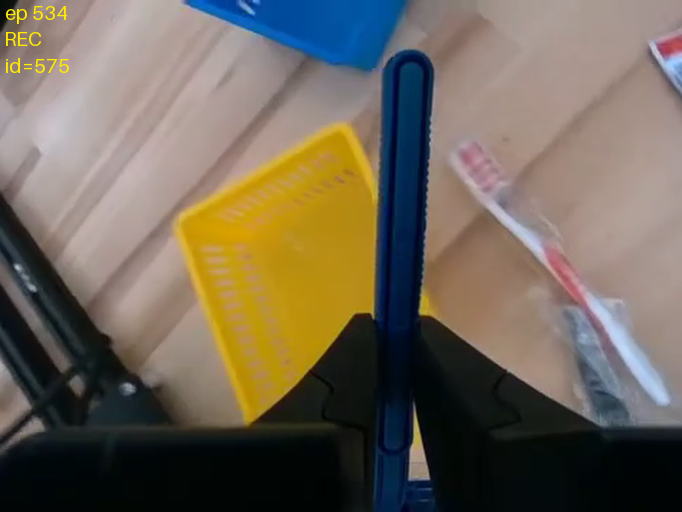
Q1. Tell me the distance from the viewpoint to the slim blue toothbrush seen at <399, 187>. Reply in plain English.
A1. It's roughly 9.0 cm from the lens.

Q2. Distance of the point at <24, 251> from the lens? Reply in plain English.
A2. Looks like 36.5 cm.

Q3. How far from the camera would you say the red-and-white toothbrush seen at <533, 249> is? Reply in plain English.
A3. Roughly 23.7 cm from the viewpoint.

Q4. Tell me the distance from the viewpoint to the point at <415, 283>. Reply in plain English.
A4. Close to 9.3 cm.

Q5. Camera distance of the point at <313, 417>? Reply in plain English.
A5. Close to 6.2 cm.

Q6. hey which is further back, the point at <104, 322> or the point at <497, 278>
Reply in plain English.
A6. I think the point at <104, 322>.

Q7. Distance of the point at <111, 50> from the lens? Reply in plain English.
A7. About 34.3 cm from the camera.

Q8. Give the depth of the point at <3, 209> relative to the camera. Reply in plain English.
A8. Somewhere near 37.8 cm.

